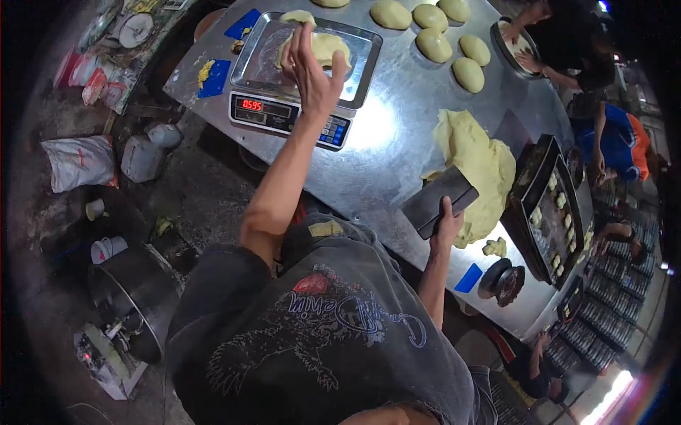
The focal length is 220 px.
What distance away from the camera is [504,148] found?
0.604m

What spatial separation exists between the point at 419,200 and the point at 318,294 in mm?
403

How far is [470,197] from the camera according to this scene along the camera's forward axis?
50.5cm

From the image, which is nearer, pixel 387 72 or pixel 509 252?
pixel 387 72

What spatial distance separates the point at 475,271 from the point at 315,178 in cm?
72.6

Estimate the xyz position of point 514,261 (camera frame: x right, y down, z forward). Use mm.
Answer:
(828, 213, 797)

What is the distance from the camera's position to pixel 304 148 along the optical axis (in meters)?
0.344

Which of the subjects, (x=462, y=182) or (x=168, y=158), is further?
(x=168, y=158)

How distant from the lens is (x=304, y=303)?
0.674 ft

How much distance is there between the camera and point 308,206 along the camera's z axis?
23.87 inches

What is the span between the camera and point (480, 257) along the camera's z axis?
0.746m

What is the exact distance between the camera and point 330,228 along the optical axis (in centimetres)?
47.5

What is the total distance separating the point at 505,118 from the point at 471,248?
1.770 feet

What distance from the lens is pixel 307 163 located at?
0.361 m

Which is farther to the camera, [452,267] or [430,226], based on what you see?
[452,267]

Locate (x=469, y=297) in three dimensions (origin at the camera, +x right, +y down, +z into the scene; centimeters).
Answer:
(54.6, 34.8, 78.4)

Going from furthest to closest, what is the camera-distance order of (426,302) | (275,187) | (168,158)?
(168,158), (426,302), (275,187)

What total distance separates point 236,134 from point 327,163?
278 millimetres

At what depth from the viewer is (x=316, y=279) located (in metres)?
0.255

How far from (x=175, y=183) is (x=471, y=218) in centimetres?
179.2

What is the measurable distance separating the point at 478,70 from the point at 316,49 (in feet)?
1.775

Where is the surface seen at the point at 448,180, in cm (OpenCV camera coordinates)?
(28.1, -9.9, 53.1)

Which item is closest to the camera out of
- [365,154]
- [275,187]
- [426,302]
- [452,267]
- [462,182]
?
[275,187]
